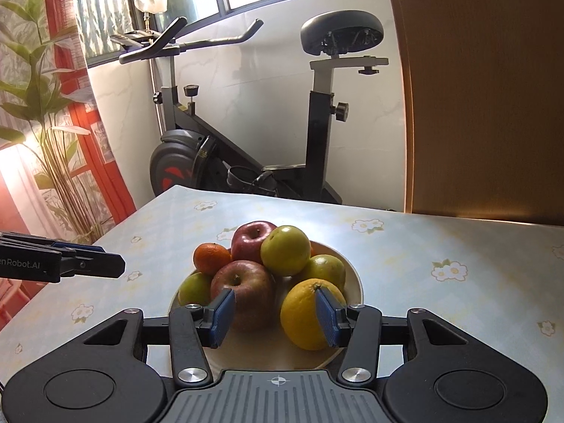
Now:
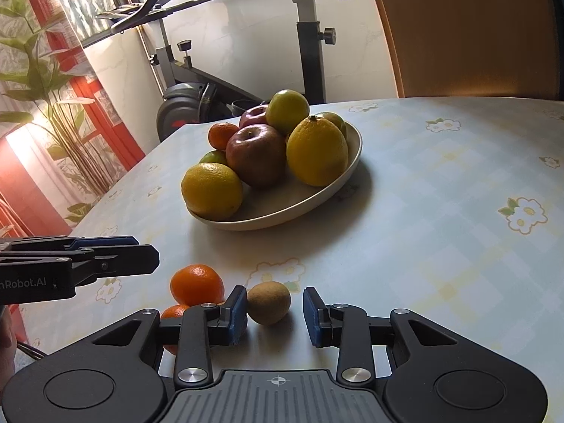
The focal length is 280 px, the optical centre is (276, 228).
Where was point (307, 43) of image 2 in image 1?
[317, 115]
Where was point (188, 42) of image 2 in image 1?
[195, 88]
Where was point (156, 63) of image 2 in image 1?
[159, 101]
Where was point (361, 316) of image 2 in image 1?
on the gripper
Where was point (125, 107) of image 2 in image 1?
[121, 140]
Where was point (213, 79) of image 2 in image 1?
[214, 132]
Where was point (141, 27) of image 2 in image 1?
[152, 59]
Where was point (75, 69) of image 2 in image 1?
[75, 94]
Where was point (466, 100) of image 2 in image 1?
[478, 229]
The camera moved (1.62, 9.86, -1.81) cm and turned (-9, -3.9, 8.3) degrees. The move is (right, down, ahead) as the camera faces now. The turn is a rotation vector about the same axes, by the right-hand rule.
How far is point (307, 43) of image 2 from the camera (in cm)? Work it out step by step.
Same point in image 1: (317, 115)
Lens distortion: too large to triangulate
Estimated depth ≈ 66.1 cm
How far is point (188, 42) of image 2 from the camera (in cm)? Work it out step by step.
Same point in image 1: (195, 88)
Lens distortion: too large to triangulate
Estimated depth ≈ 79.4 cm
